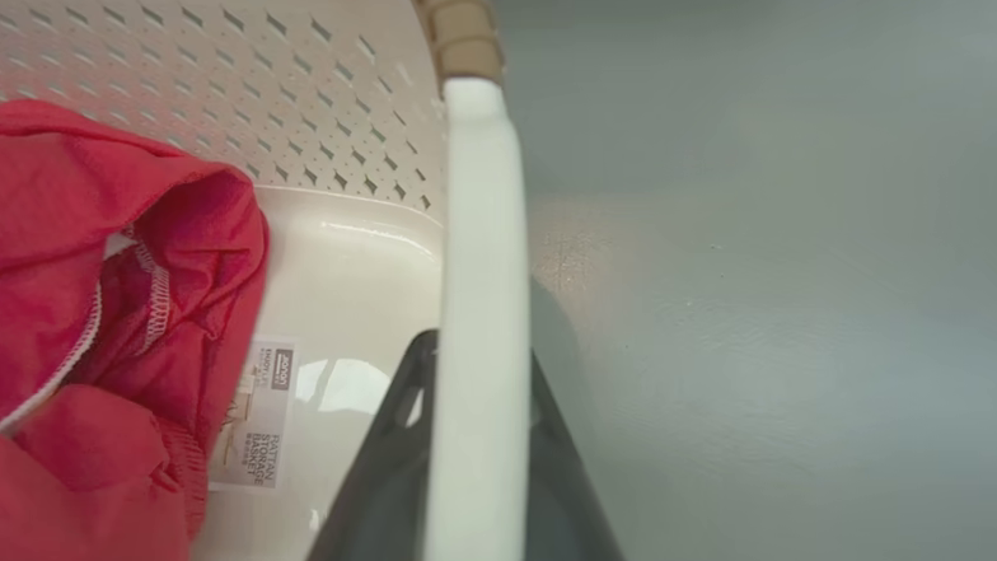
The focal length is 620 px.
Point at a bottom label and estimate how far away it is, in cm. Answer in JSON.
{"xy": [258, 416], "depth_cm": 22.4}
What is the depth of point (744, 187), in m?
0.219
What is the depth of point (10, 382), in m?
0.168
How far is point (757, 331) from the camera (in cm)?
21.1
